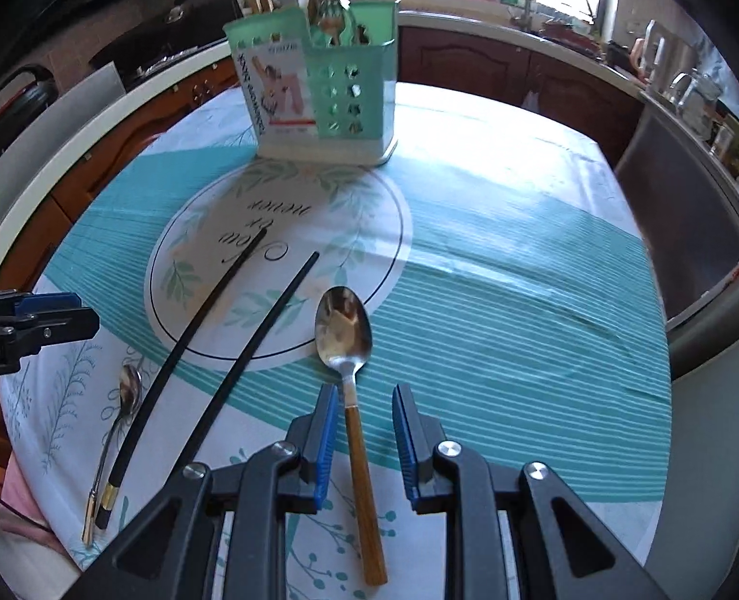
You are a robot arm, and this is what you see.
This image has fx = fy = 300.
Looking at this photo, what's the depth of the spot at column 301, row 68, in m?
roughly 0.159 m
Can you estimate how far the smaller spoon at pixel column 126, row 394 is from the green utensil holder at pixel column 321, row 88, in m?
roughly 0.244 m
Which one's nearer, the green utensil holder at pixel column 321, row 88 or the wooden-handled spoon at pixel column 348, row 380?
the wooden-handled spoon
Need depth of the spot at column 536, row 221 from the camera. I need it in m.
roughly 0.194 m
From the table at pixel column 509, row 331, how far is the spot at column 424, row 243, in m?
roughly 0.074 m
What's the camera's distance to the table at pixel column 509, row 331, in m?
roughly 0.148 m
